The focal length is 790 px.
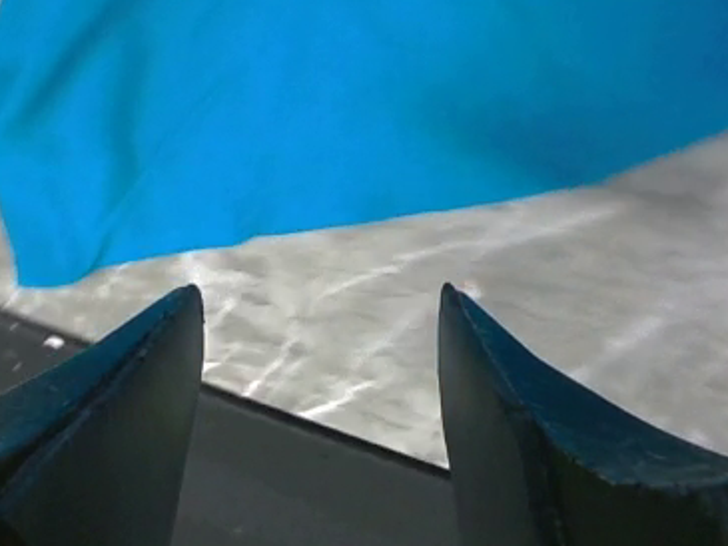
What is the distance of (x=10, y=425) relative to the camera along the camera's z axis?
0.08 m

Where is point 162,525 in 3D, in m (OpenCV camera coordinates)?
(-0.031, 0.038, 0.122)

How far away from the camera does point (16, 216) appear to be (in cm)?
24.9

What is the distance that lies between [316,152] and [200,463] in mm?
139

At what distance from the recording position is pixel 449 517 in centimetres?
29.0

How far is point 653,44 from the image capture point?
189 mm

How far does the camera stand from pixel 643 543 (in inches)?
1.99

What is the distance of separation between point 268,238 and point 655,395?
0.423 feet

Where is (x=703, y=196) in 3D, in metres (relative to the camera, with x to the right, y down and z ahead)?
(0.090, -0.021, 0.209)

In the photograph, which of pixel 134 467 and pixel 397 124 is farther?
pixel 397 124

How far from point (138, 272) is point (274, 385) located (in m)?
0.06

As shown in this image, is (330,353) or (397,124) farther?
(330,353)

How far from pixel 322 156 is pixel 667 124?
92 millimetres

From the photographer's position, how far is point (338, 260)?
0.24 metres

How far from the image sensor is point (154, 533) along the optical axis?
4.54 inches

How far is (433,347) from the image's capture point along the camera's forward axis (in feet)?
0.83

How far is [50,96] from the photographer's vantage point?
218 mm

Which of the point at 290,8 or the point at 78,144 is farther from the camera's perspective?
the point at 78,144

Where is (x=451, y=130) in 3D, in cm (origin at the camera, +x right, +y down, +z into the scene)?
(2.4, -3.9, 21.0)

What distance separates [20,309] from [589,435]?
24.2 cm

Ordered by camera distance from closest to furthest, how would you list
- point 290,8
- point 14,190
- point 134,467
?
point 134,467, point 290,8, point 14,190

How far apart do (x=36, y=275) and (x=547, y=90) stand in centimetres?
17.6

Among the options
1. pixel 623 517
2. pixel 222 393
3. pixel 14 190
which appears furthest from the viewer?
pixel 222 393
